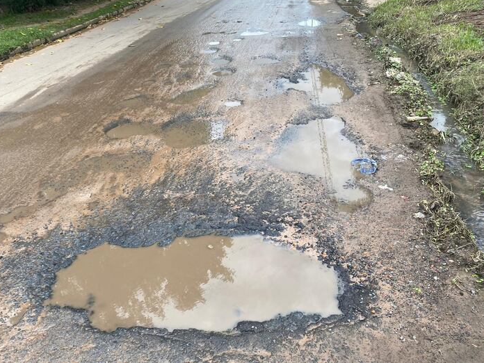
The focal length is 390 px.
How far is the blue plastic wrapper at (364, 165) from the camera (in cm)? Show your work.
Edges: (351, 165), (377, 165)
Actual span ≈ 25.6 cm
Span in pixels = 377 − 351 = 26 px
Distance from the camera = focal length × actual span ÷ span in pixels = 390 × 25.6 ÷ 26 = 384.0 cm
